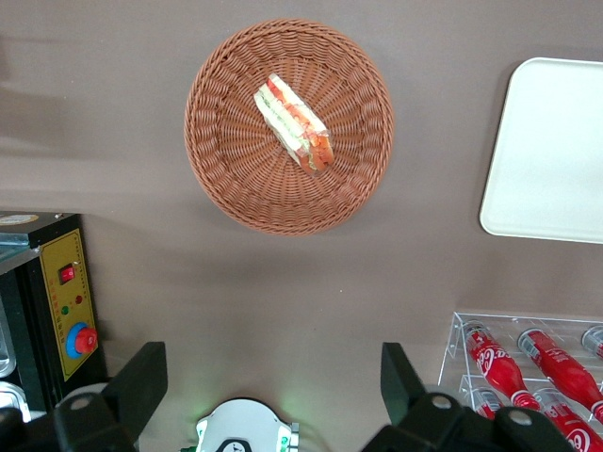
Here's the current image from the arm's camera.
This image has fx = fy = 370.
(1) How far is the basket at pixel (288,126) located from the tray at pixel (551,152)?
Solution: 41.2 cm
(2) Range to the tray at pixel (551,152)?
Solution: 55.7 cm
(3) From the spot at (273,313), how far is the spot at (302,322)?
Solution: 5.5 cm
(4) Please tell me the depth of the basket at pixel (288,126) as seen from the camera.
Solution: 45.4 cm
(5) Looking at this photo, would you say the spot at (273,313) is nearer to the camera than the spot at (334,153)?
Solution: no
